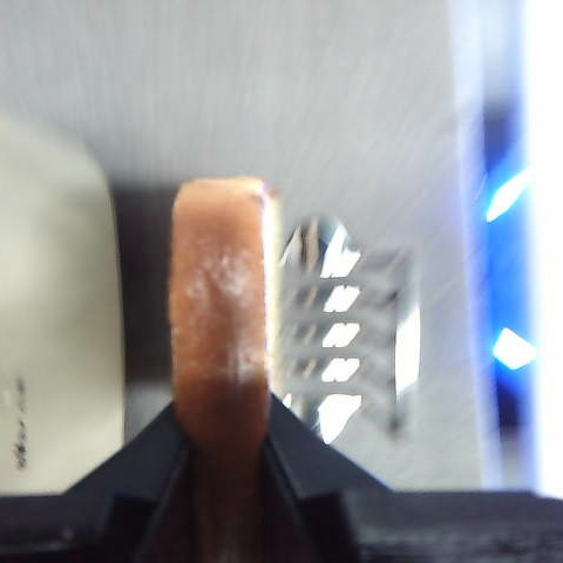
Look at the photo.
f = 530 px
> For the log: distance between the brown crust seen at (219, 294) and the toaster seen at (7, 318) in cm?
Best guess: 12.2 cm.
> Let's figure out how wide the rack is. Measure in cm.
I'd say 7.2 cm.
> Which is farther away in this picture, the brown crust or the toaster?
The toaster is further.
